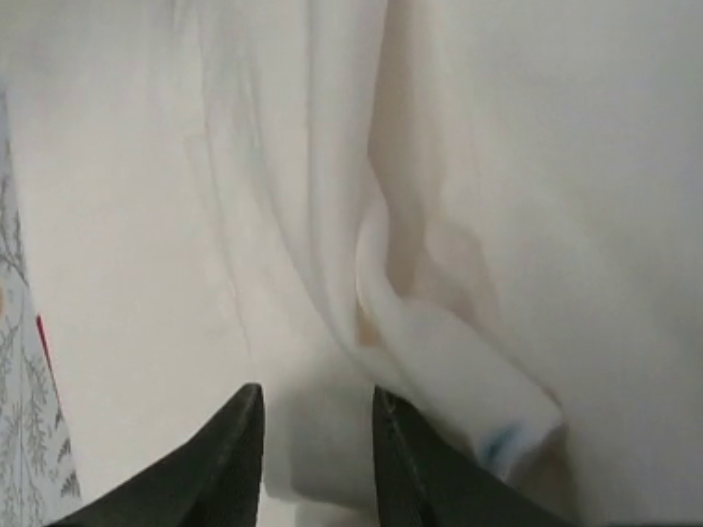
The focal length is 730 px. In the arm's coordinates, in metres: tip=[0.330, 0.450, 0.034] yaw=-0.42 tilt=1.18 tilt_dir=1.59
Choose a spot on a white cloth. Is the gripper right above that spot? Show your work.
White cloth: pixel (429, 125)
Spot straight below the gripper: (355, 398)
Offset right in the image ≈ 0.020 m
Offset up in the image ≈ 0.056 m
Image right, in the arm's axes = (cos(yaw), sin(yaw)) = (cos(-0.42), sin(-0.42)) = (0.913, -0.408)
Image up, in the arm's axes = (-sin(yaw), cos(yaw)) = (0.408, 0.913)
Move = offset right × image right + offset up × image up = 0.020 × (0.913, -0.408) + 0.056 × (0.408, 0.913) = (0.041, 0.043) m
Target = tip + move = (0.330, 0.450) + (0.041, 0.043) = (0.371, 0.493) m
Length of the move = √(0.041² + 0.043²) = 0.059 m
Lined up (within 0.02 m)? 0.059 ≥ 0.02, so no
